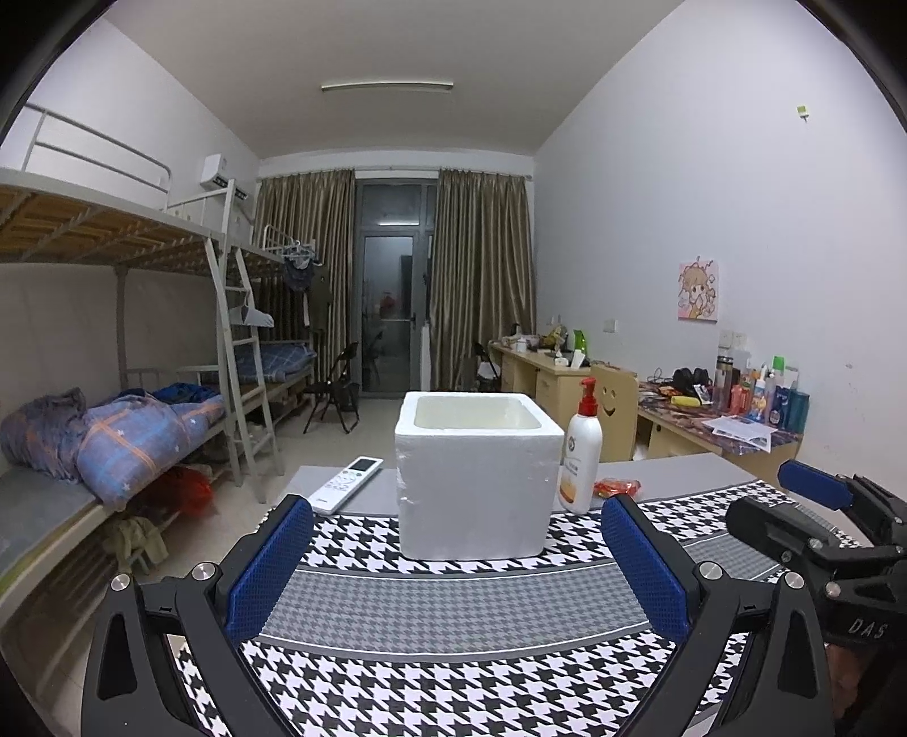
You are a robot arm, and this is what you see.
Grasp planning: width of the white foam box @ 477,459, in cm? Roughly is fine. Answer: 17
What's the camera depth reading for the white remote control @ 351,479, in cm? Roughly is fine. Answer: 52
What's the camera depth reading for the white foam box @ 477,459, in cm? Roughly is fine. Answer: 34
